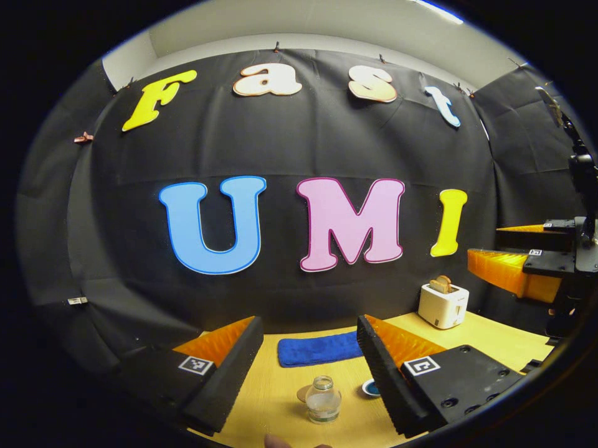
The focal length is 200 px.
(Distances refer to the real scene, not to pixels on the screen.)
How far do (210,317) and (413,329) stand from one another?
748 millimetres

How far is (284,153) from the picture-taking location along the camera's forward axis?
1.775 feet

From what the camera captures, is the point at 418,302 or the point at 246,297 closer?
the point at 246,297

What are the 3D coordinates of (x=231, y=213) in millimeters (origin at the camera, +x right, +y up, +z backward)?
(-187, 34, -527)

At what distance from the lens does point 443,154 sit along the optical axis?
1.916ft

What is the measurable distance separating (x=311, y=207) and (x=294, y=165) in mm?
146

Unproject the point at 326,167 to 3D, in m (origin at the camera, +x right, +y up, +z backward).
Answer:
(0.079, 0.188, -0.552)

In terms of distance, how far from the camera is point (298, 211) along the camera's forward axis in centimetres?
54.8

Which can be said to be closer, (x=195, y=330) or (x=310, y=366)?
(x=310, y=366)

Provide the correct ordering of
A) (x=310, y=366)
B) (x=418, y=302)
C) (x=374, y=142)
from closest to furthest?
(x=310, y=366)
(x=374, y=142)
(x=418, y=302)

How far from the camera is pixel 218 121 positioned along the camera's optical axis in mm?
524

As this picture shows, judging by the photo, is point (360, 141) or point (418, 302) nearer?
point (360, 141)

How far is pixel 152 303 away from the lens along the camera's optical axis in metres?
0.543

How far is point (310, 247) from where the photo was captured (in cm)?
55.5

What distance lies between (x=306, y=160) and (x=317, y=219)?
7.73 inches

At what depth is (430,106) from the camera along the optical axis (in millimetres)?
581

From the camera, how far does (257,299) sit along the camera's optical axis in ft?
1.872

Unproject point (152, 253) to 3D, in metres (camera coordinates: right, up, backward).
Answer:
(-0.482, -0.107, -0.518)

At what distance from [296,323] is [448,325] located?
1.842 ft

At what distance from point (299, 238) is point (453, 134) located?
830 millimetres

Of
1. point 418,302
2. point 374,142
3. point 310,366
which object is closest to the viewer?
point 310,366

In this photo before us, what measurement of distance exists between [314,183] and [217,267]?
0.386 m

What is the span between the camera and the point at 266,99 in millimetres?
538
